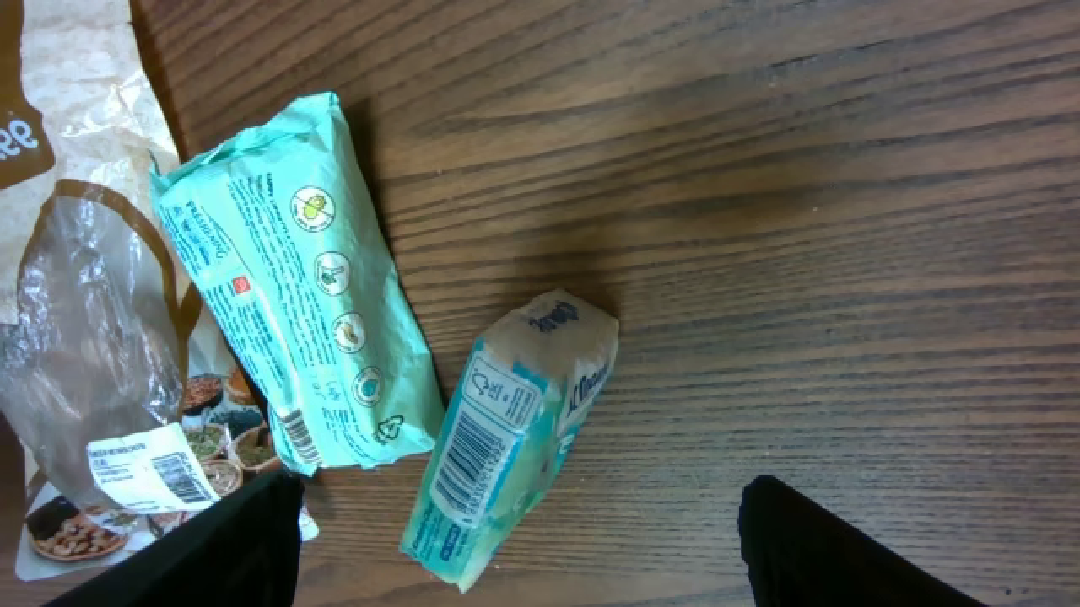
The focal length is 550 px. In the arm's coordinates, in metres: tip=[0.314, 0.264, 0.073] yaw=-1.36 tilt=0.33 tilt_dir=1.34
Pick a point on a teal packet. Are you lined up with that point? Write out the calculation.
Teal packet: pixel (542, 361)
Going straight down, the gripper lands at: (587, 397)
Offset right in the image ≈ -0.008 m
Offset up in the image ≈ 0.013 m
Image right, in the arm's axes = (cos(yaw), sin(yaw)) = (cos(-1.36), sin(-1.36)) = (0.209, -0.978)
Image up, in the arm's axes = (-sin(yaw), cos(yaw)) = (0.978, 0.209)
Move = offset right × image right + offset up × image up = -0.008 × (0.209, -0.978) + 0.013 × (0.978, 0.209) = (0.011, 0.011) m
New position = tip + move = (0.314, 0.264) + (0.011, 0.011) = (0.325, 0.275) m
Length of the move = √(0.011² + 0.011²) = 0.016 m
Lined up (within 0.02 m)? 0.016 < 0.02, so yes
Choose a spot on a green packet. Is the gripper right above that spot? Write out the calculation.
Green packet: pixel (264, 209)
Going straight down, the gripper lands at: (587, 397)
Offset right in the image ≈ -0.101 m
Offset up in the image ≈ 0.041 m
Image right, in the arm's axes = (cos(yaw), sin(yaw)) = (cos(-1.36), sin(-1.36)) = (0.209, -0.978)
Image up, in the arm's axes = (-sin(yaw), cos(yaw)) = (0.978, 0.209)
Move = offset right × image right + offset up × image up = -0.101 × (0.209, -0.978) + 0.041 × (0.978, 0.209) = (0.019, 0.107) m
New position = tip + move = (0.314, 0.264) + (0.019, 0.107) = (0.333, 0.371) m
Length of the move = √(0.019² + 0.107²) = 0.109 m
Lined up (within 0.02 m)? 0.109 ≥ 0.02, so no
